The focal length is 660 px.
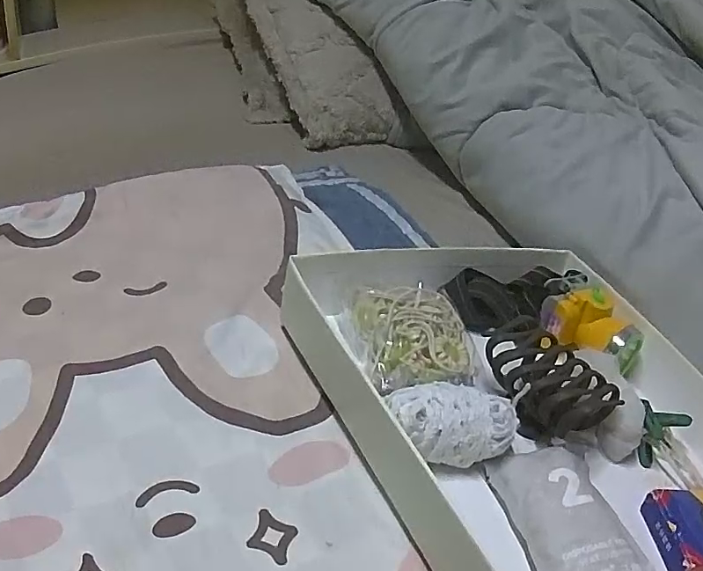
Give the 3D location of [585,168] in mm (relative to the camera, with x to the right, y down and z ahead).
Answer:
(217, -118, 581)

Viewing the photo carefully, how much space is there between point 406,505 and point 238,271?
253mm

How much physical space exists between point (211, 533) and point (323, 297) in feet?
0.632

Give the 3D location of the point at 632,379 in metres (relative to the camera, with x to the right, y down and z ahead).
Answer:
(0.226, 0.064, 0.488)

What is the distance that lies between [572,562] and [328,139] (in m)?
0.599

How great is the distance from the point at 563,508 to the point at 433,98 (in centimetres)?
49.7

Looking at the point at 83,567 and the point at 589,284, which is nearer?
the point at 83,567

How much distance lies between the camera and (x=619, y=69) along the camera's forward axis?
670 mm

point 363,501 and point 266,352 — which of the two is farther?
point 266,352

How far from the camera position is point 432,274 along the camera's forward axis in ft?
1.631

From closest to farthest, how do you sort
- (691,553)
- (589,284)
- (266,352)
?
(691,553)
(266,352)
(589,284)

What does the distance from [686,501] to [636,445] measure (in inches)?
2.10

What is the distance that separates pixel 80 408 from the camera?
37.9cm

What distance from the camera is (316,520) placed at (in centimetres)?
33.1

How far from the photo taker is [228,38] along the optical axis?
41.18 inches

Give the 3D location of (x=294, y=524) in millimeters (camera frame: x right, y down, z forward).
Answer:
(-30, 126, 329)

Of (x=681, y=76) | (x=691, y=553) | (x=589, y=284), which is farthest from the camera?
(x=681, y=76)

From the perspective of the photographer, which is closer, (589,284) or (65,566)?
(65,566)

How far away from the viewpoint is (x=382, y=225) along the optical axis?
1.924ft

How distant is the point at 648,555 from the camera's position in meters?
0.335

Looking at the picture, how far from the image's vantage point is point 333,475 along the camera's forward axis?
0.355 meters

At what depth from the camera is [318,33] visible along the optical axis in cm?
81.9

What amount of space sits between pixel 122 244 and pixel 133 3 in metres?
0.892
